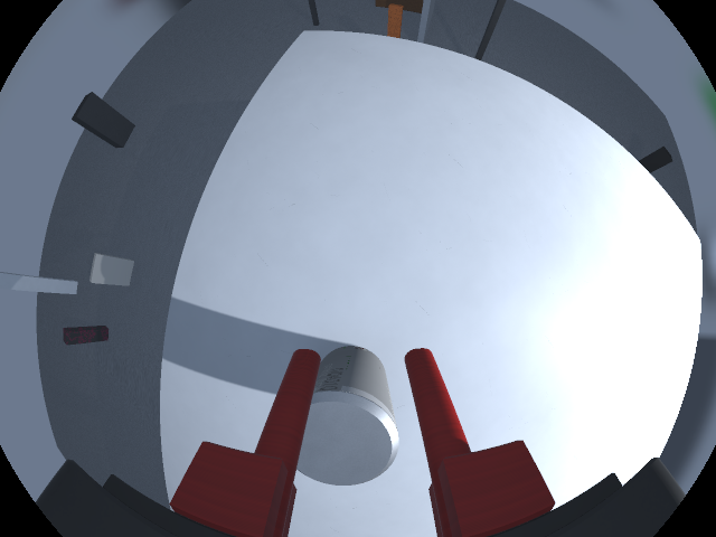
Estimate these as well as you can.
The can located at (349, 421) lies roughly 1.5 inches from the fingertips.
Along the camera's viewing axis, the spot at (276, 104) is 10.4 inches out.
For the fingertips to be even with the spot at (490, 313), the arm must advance 4.8 inches.
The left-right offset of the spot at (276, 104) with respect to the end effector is 4.4 inches left.
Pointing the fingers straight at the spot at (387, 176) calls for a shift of 1.0 inches right and 3.4 inches up.
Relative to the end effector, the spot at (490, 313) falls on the right.
